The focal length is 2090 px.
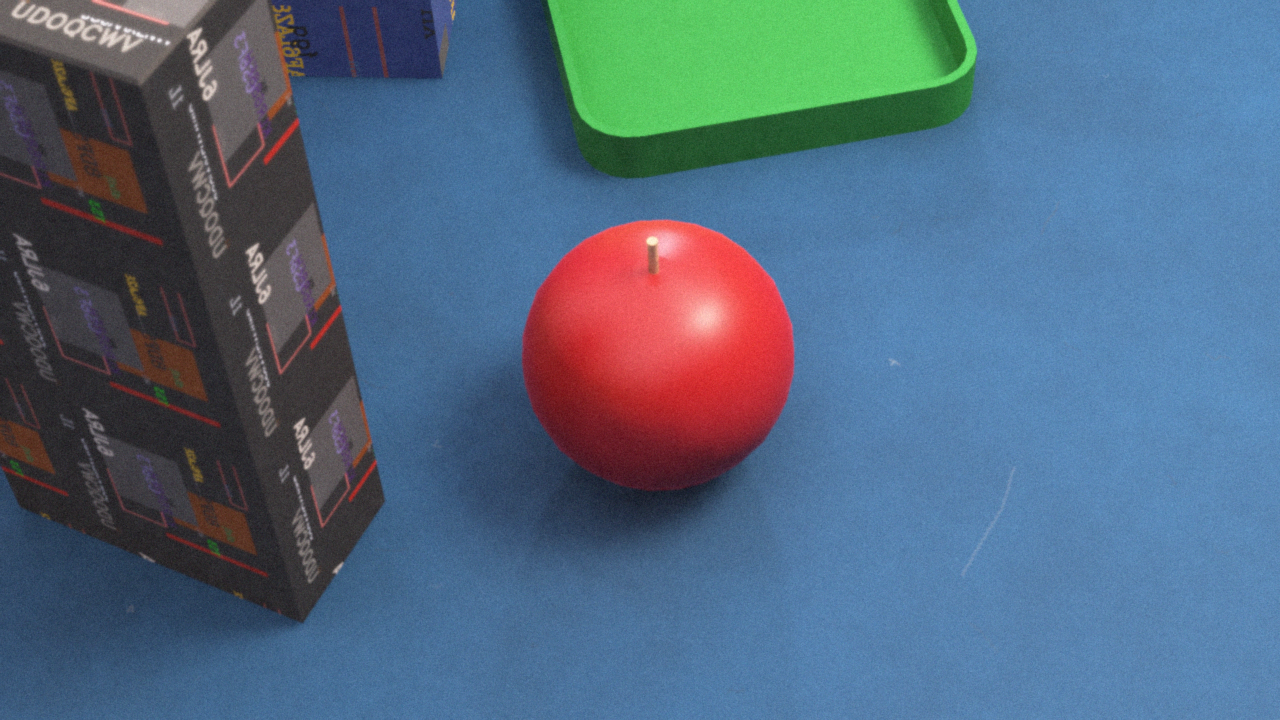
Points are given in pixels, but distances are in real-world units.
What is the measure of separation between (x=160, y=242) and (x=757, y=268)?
0.509 ft

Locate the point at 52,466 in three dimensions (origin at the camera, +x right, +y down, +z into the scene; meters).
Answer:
(-0.140, 0.025, 0.497)

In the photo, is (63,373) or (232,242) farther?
(63,373)

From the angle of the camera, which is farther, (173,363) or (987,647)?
(987,647)

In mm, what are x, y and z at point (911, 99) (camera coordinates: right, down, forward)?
(76, -73, 587)

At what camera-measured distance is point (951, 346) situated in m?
0.546

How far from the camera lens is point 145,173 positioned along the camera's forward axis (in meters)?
0.384

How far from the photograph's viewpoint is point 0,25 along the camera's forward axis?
1.231ft

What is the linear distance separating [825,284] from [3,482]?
220 mm

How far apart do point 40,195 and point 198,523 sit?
105 mm

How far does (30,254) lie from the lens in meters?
0.426

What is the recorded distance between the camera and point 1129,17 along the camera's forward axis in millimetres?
624

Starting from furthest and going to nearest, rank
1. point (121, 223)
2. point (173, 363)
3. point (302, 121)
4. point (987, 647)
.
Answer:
1. point (302, 121)
2. point (987, 647)
3. point (173, 363)
4. point (121, 223)

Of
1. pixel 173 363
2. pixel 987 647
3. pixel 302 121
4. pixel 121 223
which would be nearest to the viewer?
pixel 121 223

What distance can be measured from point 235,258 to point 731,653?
155mm

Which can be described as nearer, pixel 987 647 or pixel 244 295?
pixel 244 295

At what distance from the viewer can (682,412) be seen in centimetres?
47.9

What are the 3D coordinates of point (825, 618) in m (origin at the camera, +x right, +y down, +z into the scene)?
(0.044, 0.061, 0.494)

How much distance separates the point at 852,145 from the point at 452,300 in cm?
12.4

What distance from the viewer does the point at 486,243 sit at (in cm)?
57.6

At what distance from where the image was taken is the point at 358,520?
509 millimetres

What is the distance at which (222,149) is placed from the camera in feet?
1.300

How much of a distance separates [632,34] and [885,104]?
84 mm
